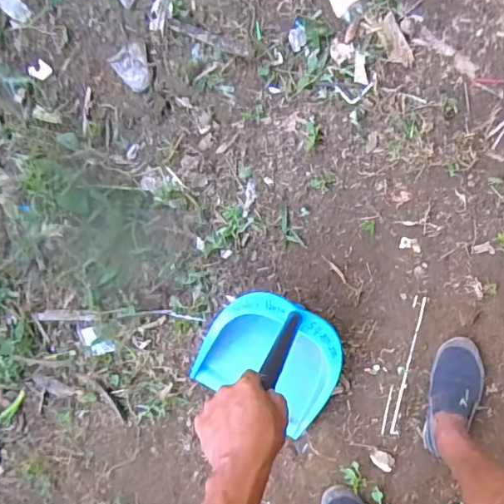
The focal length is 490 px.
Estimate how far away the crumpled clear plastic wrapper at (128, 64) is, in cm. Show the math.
Edges: (119, 50), (151, 85)
True size ≈ 10.0 cm
Apparent size = √((151 - 119)² + (85 - 50)²) = 47 px
Depth = focal length × true size / apparent size = 490 × 10.0 / 47 = 104.3 cm
